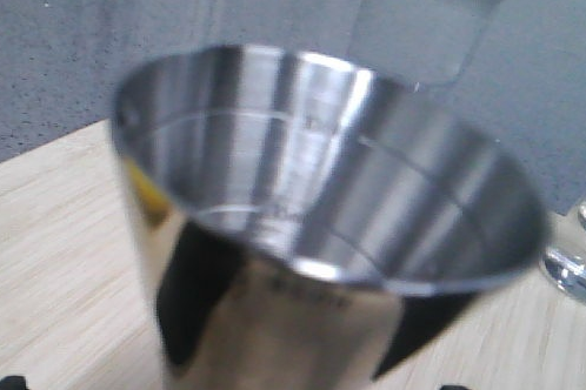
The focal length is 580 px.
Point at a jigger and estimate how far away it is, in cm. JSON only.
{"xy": [321, 215], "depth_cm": 8.3}
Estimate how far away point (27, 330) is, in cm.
17.8
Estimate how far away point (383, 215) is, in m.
0.079
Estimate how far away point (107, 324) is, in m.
0.187
